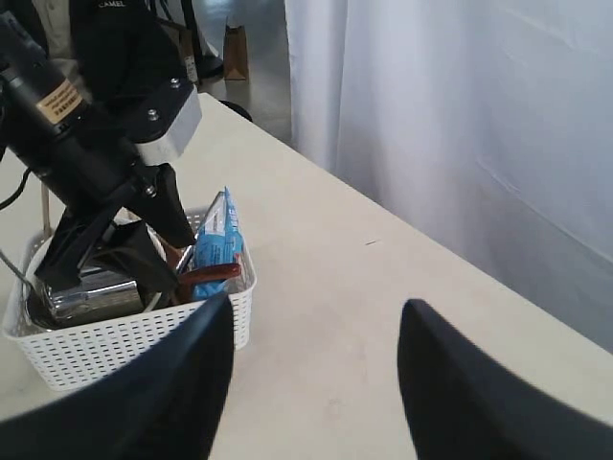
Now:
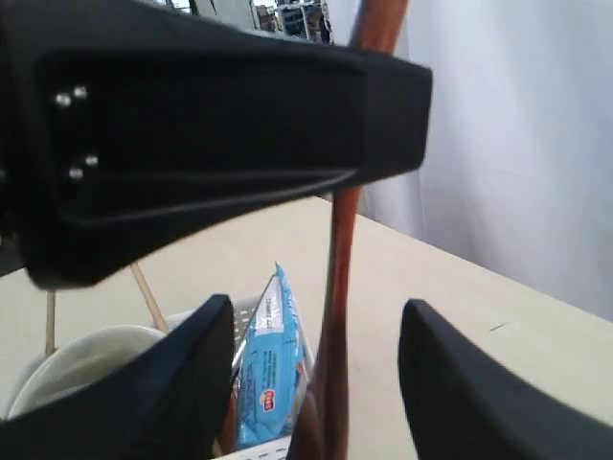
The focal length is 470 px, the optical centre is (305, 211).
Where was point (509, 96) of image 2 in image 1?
[418, 66]
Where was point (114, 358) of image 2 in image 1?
hidden
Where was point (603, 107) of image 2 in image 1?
[482, 90]
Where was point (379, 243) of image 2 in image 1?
[298, 175]
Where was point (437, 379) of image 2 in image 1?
on the gripper
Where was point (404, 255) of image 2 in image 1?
[316, 186]
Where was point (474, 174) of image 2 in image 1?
[383, 125]
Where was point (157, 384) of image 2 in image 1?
on the gripper
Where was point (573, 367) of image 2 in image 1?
[410, 273]
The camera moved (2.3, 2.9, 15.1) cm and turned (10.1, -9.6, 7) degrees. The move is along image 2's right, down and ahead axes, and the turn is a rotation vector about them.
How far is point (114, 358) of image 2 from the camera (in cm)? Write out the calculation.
Match in image 1: hidden, so can't triangulate
Estimated depth ≈ 35.4 cm
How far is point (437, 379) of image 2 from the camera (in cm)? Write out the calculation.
Match in image 1: it moves with the camera, so can't triangulate
Estimated depth ≈ 9.1 cm
